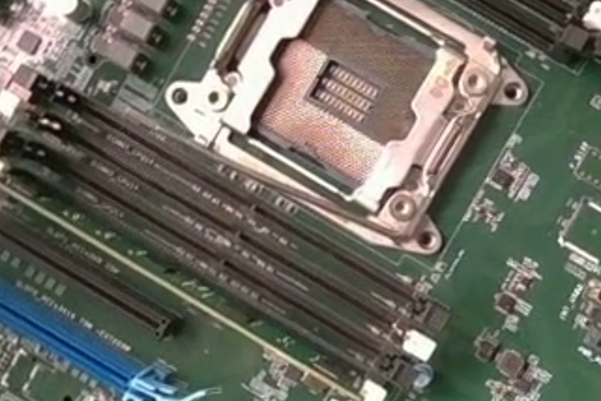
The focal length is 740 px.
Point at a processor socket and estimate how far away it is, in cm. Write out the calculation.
Pixel: (345, 94)
Edges: (231, 27), (458, 158)
Apparent size = sqrt((458 - 231)^2 + (158 - 27)^2) = 262 px
True size ≈ 8.6 cm
Depth = focal length * true size / apparent size = 740 * 8.6 / 262 = 24.3 cm
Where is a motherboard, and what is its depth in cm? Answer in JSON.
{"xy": [233, 201], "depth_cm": 24.2}
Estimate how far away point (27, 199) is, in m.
0.216
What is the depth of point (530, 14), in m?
0.242
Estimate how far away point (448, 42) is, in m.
0.240
